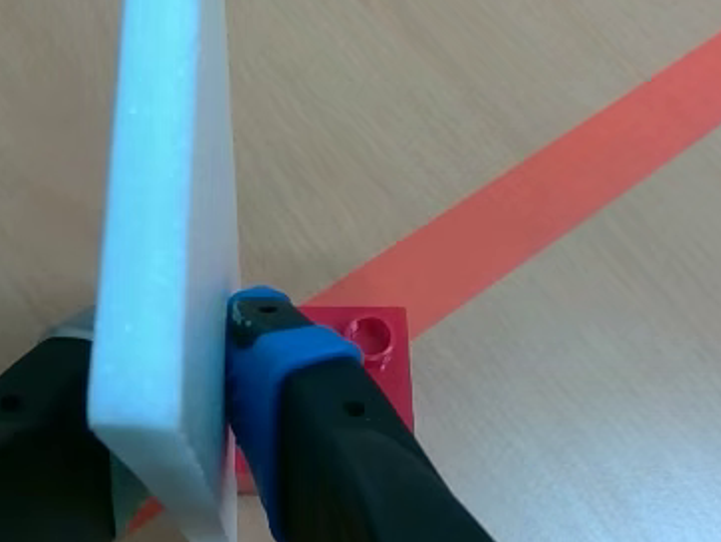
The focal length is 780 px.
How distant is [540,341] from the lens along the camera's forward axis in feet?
0.59

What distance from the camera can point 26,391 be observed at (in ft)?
0.30

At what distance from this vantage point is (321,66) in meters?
0.20

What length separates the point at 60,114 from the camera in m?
0.19

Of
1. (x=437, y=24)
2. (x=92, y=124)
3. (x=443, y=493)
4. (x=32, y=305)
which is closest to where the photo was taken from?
(x=443, y=493)

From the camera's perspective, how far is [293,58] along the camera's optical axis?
0.20 m

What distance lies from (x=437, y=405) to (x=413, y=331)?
17mm

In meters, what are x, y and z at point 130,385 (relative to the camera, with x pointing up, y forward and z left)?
(-0.010, 0.065, 0.020)

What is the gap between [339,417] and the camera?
0.09 m

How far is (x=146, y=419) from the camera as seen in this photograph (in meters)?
0.06

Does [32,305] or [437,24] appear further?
[437,24]

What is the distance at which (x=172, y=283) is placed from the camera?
68 mm

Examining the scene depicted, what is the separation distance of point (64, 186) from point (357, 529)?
0.14 m

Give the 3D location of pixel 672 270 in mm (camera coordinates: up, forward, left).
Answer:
(0, 192, -73)

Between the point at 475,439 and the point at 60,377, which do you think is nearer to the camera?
the point at 60,377

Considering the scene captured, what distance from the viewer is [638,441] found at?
17.3 centimetres

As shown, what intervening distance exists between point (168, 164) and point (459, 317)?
0.12m

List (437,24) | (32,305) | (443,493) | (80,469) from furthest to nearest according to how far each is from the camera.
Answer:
(437,24) → (32,305) → (80,469) → (443,493)

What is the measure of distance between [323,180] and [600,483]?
92 millimetres

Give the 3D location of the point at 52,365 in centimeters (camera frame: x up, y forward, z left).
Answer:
(-1.2, 9.6, 3.9)

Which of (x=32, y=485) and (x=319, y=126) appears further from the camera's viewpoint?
(x=319, y=126)

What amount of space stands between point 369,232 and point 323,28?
0.201 feet

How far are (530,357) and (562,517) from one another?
3.5cm
